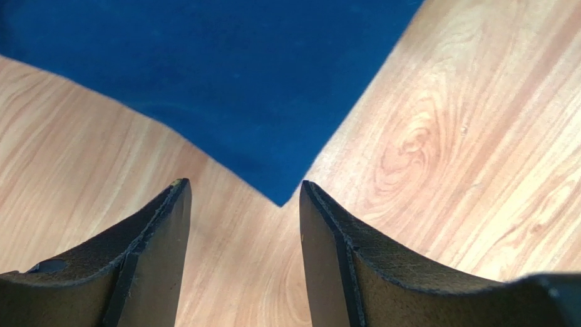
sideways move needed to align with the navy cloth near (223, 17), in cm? 1.1 left
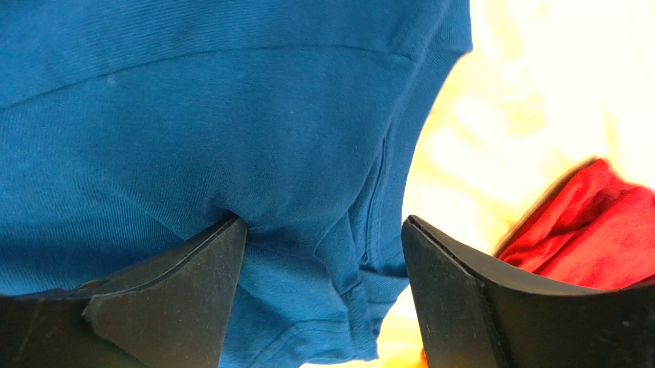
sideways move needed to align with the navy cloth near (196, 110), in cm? 4.7 left
